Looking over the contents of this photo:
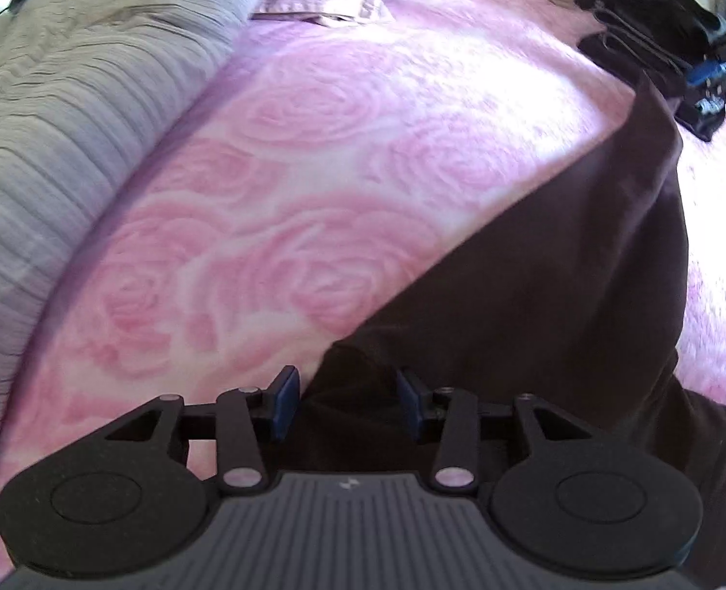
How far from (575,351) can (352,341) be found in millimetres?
113

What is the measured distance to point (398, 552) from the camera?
0.04 meters

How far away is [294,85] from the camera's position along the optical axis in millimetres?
281

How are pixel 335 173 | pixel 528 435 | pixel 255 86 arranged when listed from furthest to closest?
pixel 255 86 → pixel 335 173 → pixel 528 435

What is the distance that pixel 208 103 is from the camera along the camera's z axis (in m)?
0.28

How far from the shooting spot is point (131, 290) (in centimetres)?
18.6

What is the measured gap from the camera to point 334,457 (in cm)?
14.4

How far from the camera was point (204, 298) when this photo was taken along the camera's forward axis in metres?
0.18

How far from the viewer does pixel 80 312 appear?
17.8 centimetres

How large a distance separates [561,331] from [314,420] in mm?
128

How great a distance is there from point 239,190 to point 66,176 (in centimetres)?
12.2

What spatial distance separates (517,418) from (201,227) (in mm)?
201

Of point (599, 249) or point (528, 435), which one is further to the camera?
point (599, 249)

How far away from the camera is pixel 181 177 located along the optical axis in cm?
22.9

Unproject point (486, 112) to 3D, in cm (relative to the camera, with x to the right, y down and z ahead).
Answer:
(10.4, -15.1, 26.0)

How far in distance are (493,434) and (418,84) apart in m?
0.29

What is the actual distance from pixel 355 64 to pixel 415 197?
187 millimetres

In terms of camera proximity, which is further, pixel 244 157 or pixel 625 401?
pixel 244 157

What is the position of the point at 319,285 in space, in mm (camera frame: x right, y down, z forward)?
(-22, -5, 186)

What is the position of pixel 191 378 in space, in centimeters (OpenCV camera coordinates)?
(-8.6, 4.2, 16.2)

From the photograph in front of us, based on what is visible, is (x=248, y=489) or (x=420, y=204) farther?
(x=420, y=204)

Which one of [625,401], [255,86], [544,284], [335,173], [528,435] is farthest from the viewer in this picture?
[255,86]

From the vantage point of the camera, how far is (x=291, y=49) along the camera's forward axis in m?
0.32
